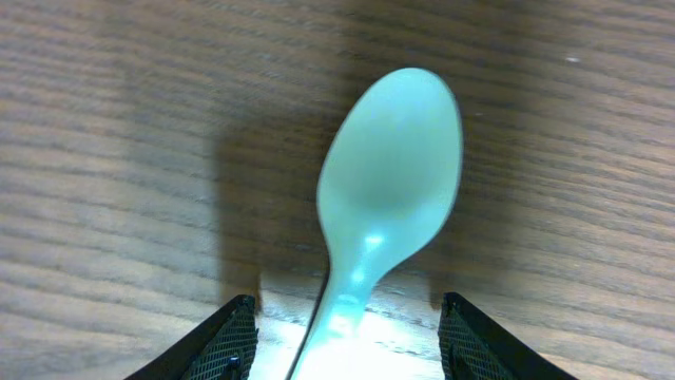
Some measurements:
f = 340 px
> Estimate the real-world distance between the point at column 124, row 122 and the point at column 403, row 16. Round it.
3 in
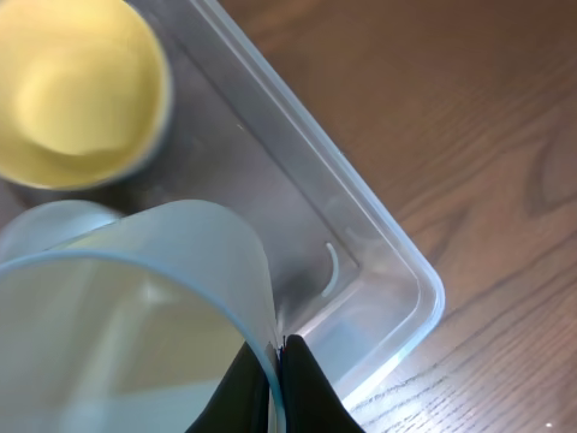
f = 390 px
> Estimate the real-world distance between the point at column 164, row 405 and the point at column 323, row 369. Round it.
7 in
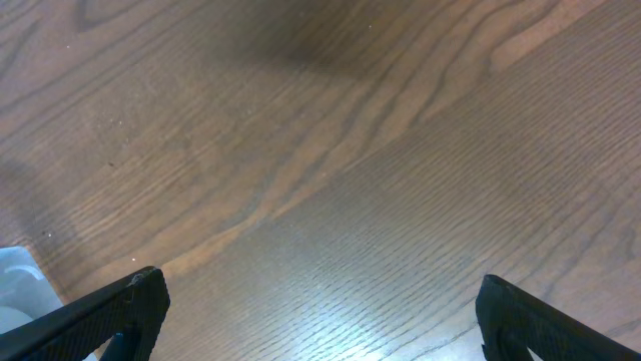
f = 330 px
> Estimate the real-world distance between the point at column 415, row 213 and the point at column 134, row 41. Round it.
12 in
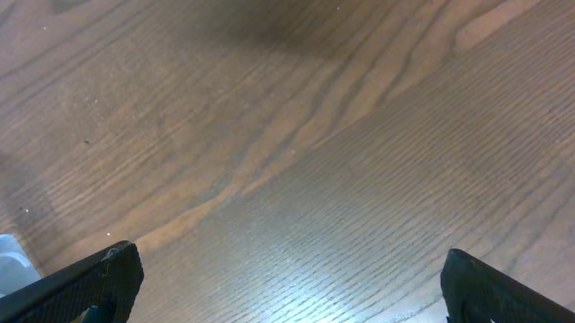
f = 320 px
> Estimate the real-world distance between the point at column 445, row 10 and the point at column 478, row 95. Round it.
3 in
